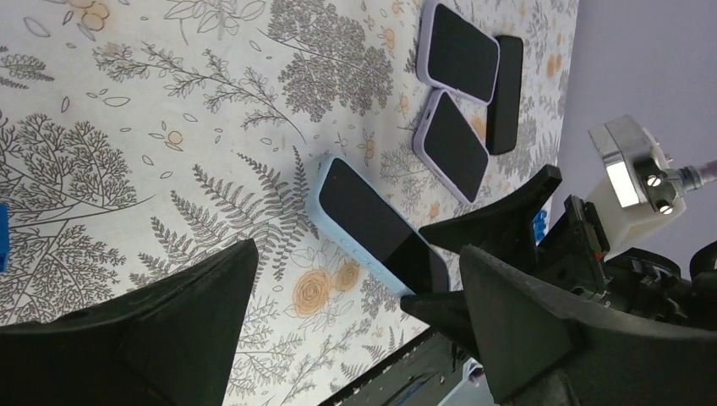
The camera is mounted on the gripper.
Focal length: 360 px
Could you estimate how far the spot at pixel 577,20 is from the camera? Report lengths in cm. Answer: 69.5
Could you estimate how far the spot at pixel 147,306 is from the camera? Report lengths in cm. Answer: 8.2
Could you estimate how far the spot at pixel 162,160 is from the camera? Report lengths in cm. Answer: 19.9
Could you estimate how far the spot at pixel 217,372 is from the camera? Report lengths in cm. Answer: 11.2
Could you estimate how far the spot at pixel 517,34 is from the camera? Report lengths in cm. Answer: 49.9
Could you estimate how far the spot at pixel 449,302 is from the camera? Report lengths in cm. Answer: 24.3
